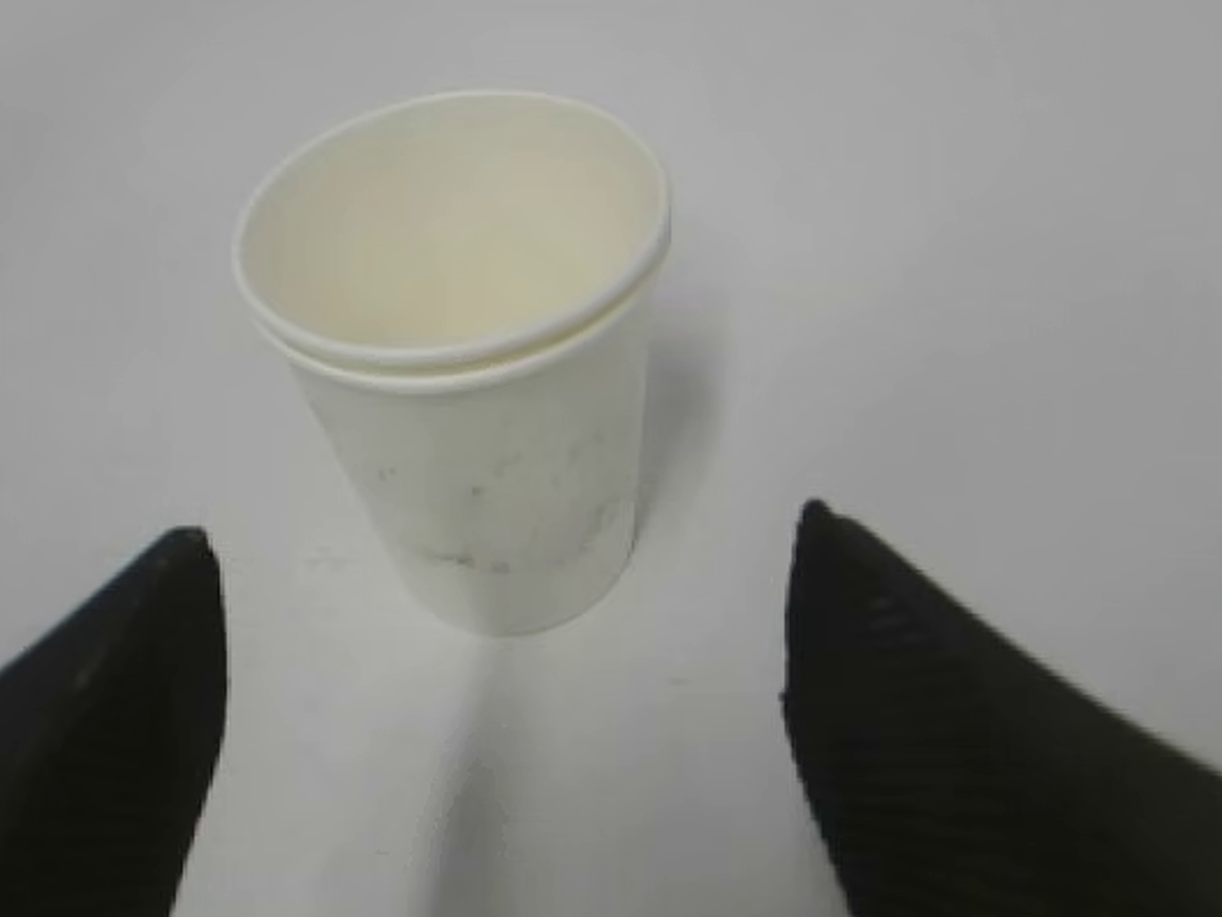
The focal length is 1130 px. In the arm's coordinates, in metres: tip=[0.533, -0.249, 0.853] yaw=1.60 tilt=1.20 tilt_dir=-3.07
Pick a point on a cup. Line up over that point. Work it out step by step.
Cup: pixel (464, 371)
Spot straight below the gripper: (556, 887)
Error right in the image ≈ -0.007 m
Error up in the image ≈ 0.045 m
Image right, in the arm's axes = (cos(yaw), sin(yaw)) = (cos(1.60), sin(1.60)) = (-0.029, 1.000)
Image up, in the arm's axes = (-sin(yaw), cos(yaw)) = (-1.000, -0.029)
Move = error right * image right + error up * image up = -0.007 * (-0.029, 1.000) + 0.045 * (-1.000, -0.029) = (-0.045, -0.008) m
New position = tip + move = (0.533, -0.249) + (-0.045, -0.008) = (0.488, -0.257) m
Distance to move = sqrt((-0.045)^2 + (-0.008)^2) = 0.046 m
Lined up to begin with (within 0.02 m)? 0.046 >= 0.02, so no
